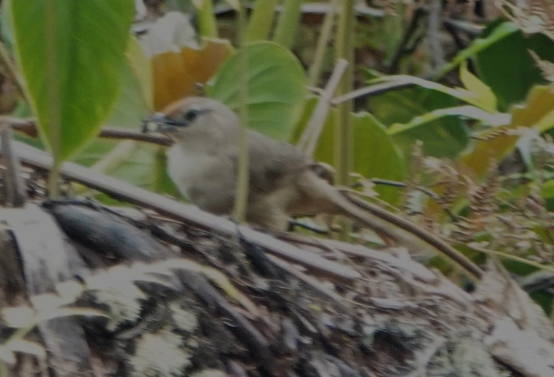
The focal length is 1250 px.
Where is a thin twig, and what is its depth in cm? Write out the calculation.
Location: (104, 131)
Endpoints: (0, 121), (172, 142)
Apparent span = sqrt((172 - 0)^2 + (142 - 121)^2) = 173 px
True span: about 7.5 cm
Depth = focal length * true span / apparent span = 1250 * 7.5 / 173 = 54.2 cm
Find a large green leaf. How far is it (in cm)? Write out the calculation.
Location: (366, 148)
Endpoints: (304, 110), (405, 177)
Apparent span = sqrt((405 - 304)^2 + (177 - 110)^2) = 121 px
True span: about 6.5 cm
Depth = focal length * true span / apparent span = 1250 * 6.5 / 121 = 67.1 cm
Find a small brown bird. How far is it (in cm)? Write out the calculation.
Location: (268, 176)
Endpoints: (150, 122), (479, 270)
Apparent span = sqrt((479 - 150)^2 + (270 - 122)^2) = 361 px
True span: about 18.0 cm
Depth = focal length * true span / apparent span = 1250 * 18.0 / 361 = 62.3 cm
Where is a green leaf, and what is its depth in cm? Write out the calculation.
Location: (451, 112)
Endpoints: (388, 129), (508, 114)
Apparent span = sqrt((508 - 388)^2 + (129 - 114)^2) = 121 px
True span: about 6.3 cm
Depth = focal length * true span / apparent span = 1250 * 6.3 / 121 = 65.1 cm
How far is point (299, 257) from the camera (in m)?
0.47
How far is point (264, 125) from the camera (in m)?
0.65
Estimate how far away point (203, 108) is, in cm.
63.8
